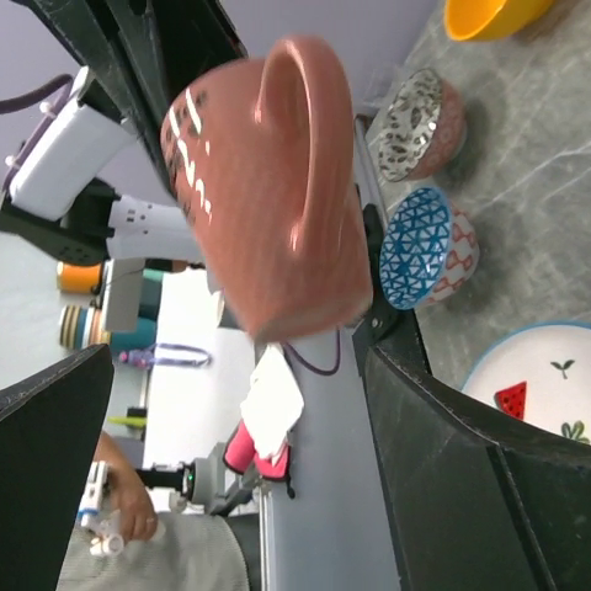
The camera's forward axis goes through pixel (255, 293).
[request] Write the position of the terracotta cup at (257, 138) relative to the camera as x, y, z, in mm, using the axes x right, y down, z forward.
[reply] (1, -50, 156)
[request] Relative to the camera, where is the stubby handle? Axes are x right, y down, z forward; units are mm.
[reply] (15, -68, 139)
